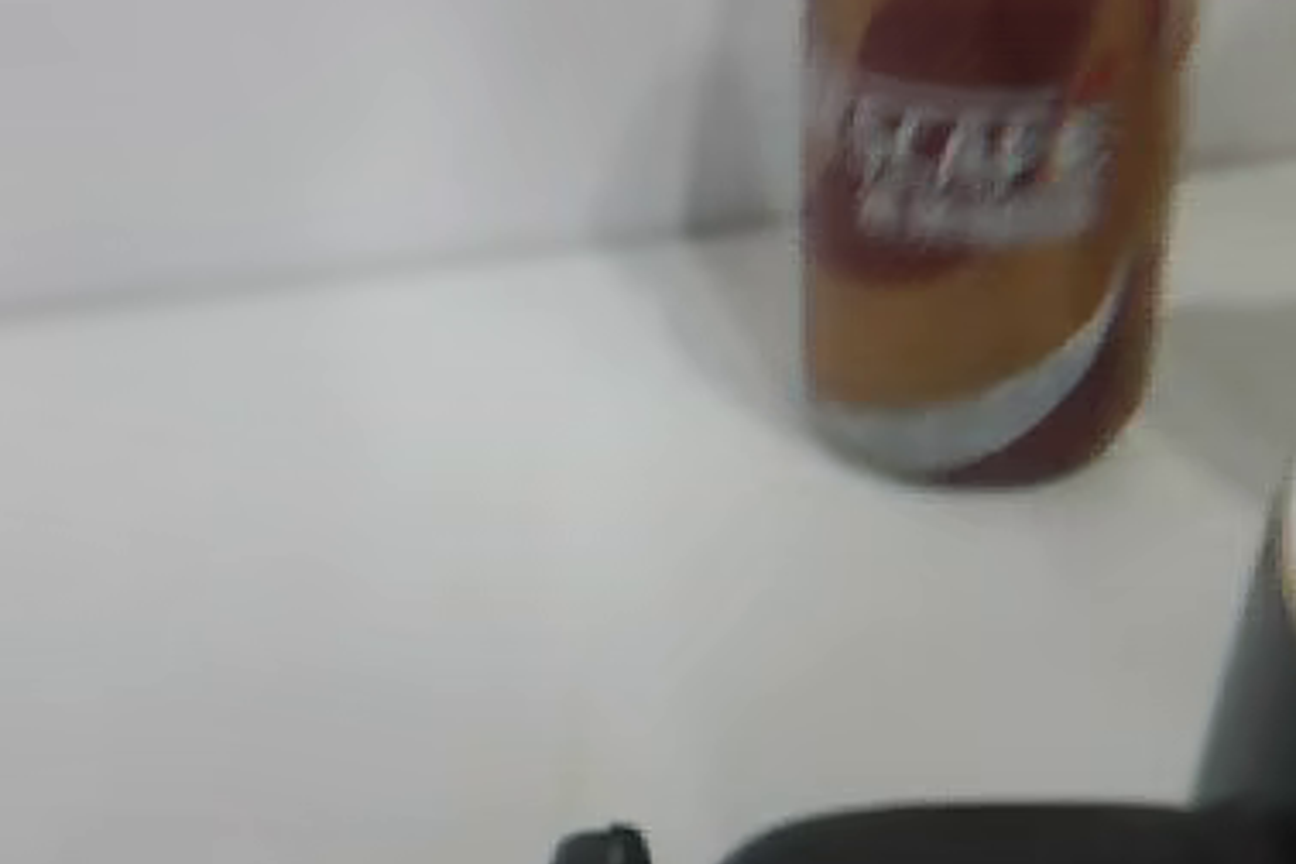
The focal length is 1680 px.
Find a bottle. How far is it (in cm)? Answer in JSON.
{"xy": [999, 8], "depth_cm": 21.9}
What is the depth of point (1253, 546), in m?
0.25
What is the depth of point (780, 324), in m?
0.31
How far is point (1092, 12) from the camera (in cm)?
21.9
